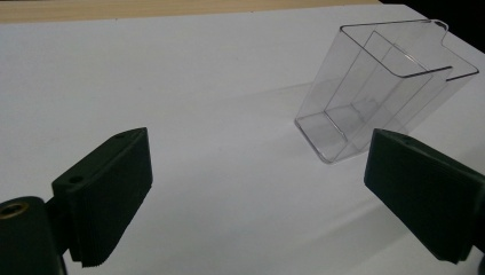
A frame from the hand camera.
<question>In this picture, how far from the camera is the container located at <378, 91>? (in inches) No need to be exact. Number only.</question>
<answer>7</answer>
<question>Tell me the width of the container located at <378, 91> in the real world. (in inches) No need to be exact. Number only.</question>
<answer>7</answer>
